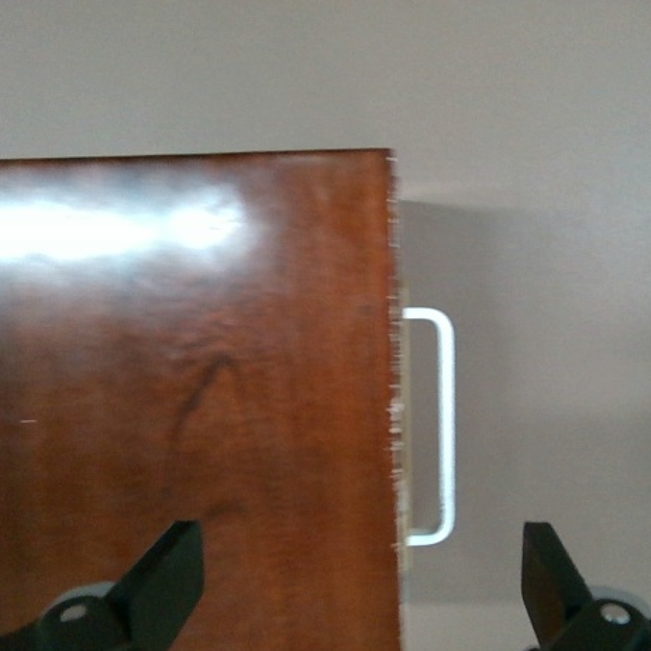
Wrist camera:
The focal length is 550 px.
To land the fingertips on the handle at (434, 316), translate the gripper 4cm right, 6cm up and 21cm forward.
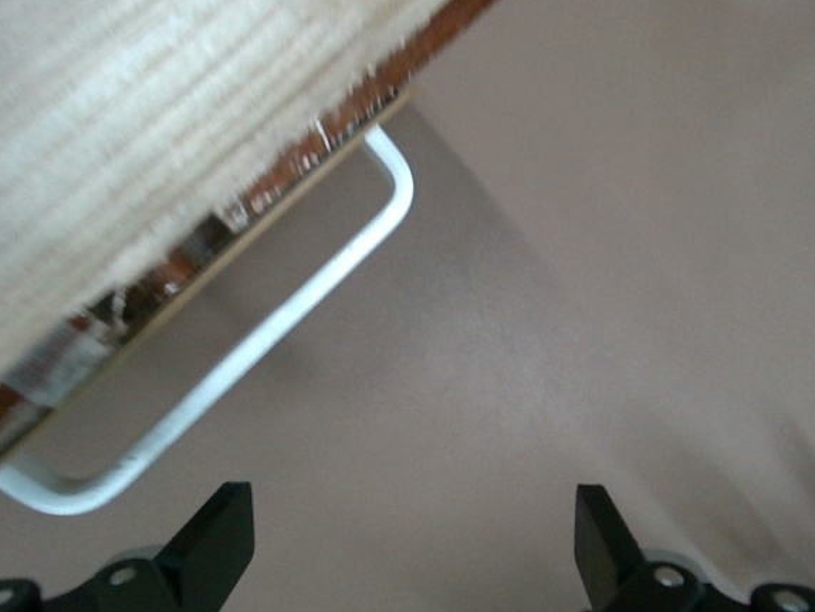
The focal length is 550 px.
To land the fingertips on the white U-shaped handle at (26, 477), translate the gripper 12cm left, 1cm up and 1cm forward.
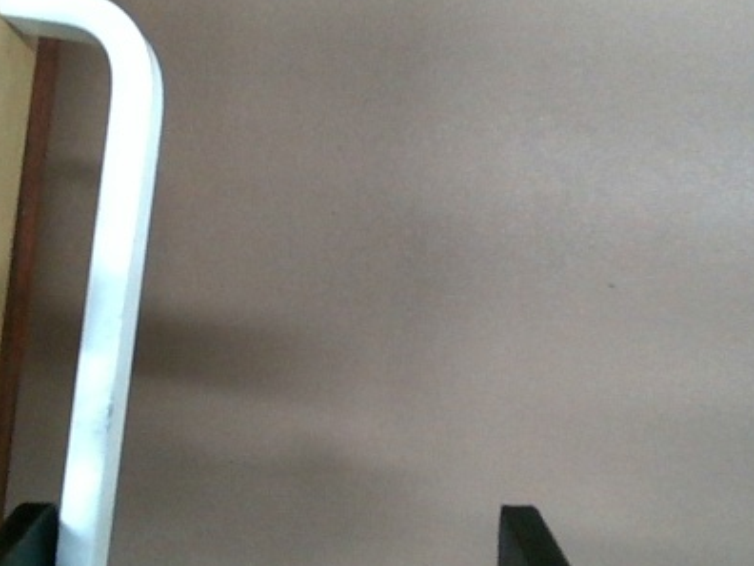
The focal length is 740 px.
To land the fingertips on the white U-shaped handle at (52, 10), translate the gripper 4cm left, 11cm up and 1cm back.
